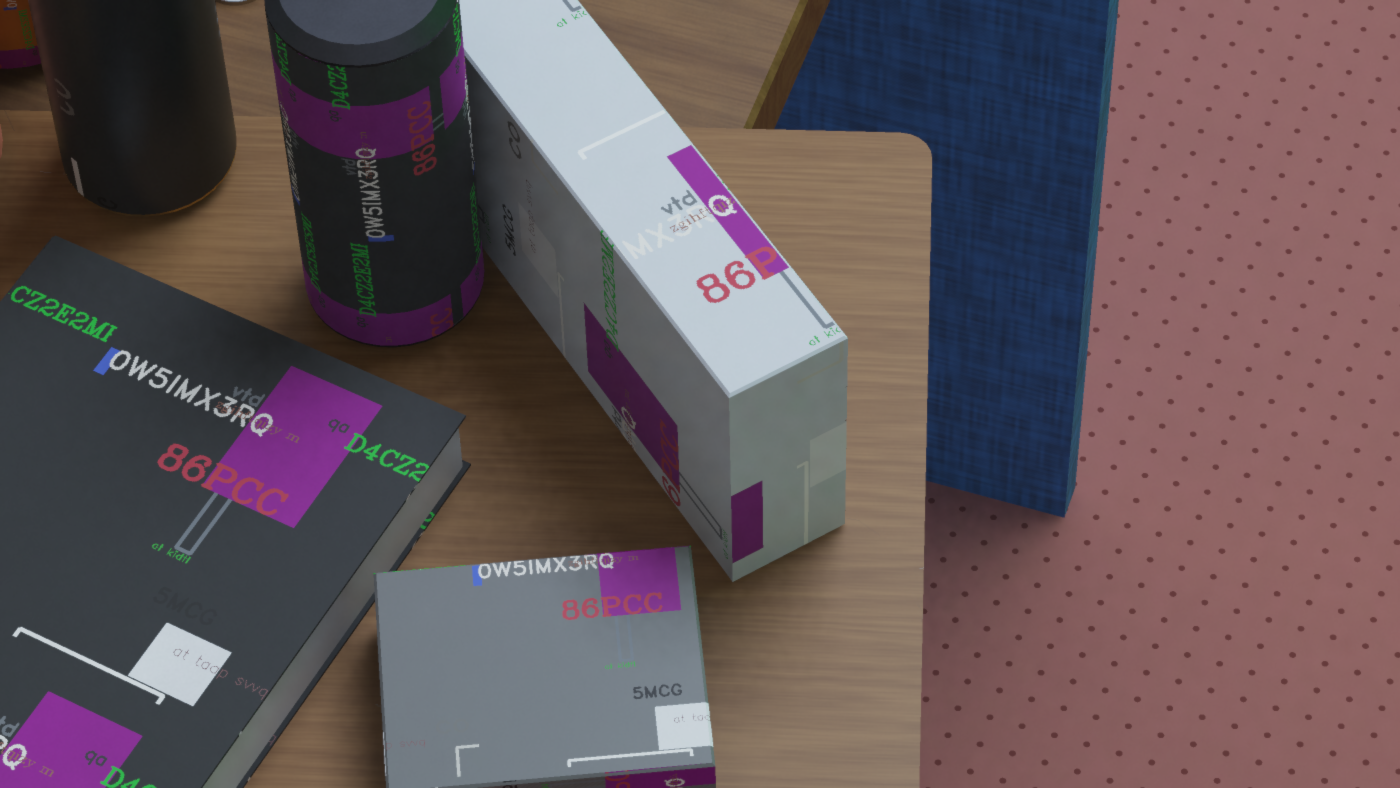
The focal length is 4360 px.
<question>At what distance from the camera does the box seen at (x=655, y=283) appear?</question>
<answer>~1.2 meters</answer>
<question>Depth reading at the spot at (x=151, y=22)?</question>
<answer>~1.2 meters</answer>
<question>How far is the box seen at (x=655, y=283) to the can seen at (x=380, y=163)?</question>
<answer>~0.1 meters</answer>
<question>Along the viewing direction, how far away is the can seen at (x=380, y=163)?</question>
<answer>~1.2 meters</answer>
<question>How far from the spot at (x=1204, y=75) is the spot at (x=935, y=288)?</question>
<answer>~0.4 meters</answer>
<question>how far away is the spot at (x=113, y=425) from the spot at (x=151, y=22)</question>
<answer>~0.1 meters</answer>
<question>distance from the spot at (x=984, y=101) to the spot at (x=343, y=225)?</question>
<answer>~0.8 meters</answer>
